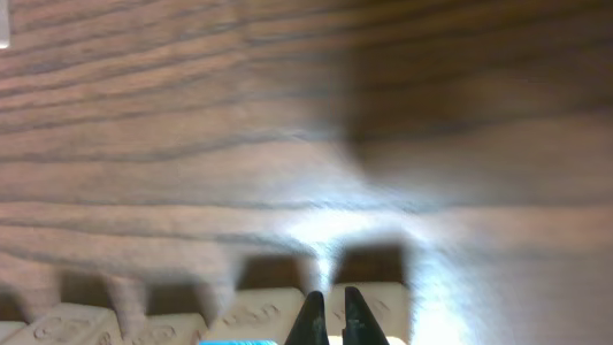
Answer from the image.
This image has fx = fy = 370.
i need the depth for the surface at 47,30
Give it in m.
It's about 0.139 metres away.
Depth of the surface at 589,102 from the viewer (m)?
It's about 0.105 metres away.
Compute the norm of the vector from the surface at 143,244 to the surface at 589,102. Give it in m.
Somewhere around 0.166 metres.
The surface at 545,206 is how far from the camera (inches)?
Depth: 4.5 inches.
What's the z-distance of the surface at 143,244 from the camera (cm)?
Approximately 15.6 centimetres.
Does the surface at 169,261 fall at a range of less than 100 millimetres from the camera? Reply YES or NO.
NO
